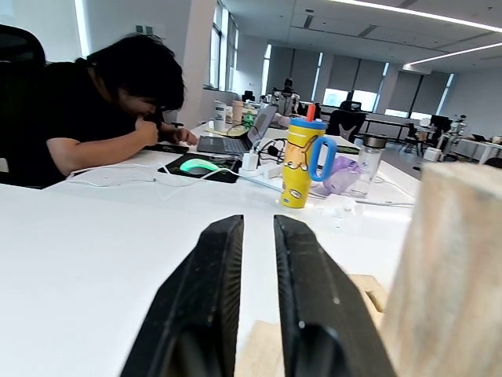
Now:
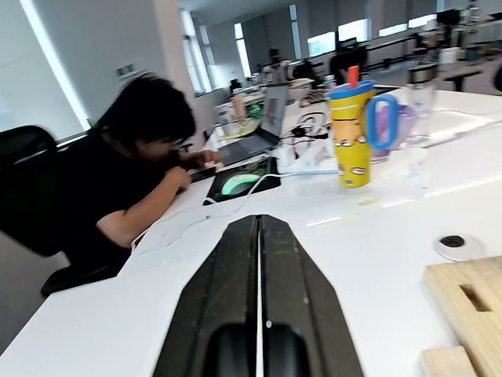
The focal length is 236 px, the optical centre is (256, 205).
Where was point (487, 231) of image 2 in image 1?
[358, 266]
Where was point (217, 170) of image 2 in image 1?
[189, 151]
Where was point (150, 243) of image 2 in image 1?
[88, 178]
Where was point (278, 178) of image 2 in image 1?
[235, 177]
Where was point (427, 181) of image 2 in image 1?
[341, 222]
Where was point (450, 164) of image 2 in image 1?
[366, 218]
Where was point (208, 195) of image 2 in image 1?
[166, 165]
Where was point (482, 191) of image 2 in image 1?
[374, 242]
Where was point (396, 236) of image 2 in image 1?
hidden
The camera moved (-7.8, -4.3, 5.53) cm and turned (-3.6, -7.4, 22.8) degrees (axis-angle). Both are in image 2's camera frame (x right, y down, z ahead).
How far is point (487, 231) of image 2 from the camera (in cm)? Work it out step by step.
Same point in image 1: (358, 266)
Lens distortion: small
Without the rotation = (358, 266) rotated by (3.6, 7.4, -22.8) degrees = (409, 202)
Parallax in x = 409 - 487 = -78 px
Pixels from centre = 409 - 256 = 153 px
Depth = (focal length × move right - pixels from centre × move ahead) / parallax = (236 × (-7.8) - 153 × 5.53) / (-78) = (-1840.8 - 846.09) / (-78) = -2686.89 / (-78) = 34.4 cm
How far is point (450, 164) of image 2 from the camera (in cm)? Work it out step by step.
Same point in image 1: (366, 218)
Lens distortion: small
Without the rotation = (366, 218) rotated by (3.6, 7.4, -22.8) degrees = (399, 151)
Parallax in x = 399 - 450 = -51 px
Pixels from centre = 399 - 256 = 143 px
Depth = (focal length × move right - pixels from centre × move ahead) / parallax = (236 × (-7.8) - 143 × 5.53) / (-51) = (-1840.8 - 790.79) / (-51) = -2631.59 / (-51) = 51.6 cm
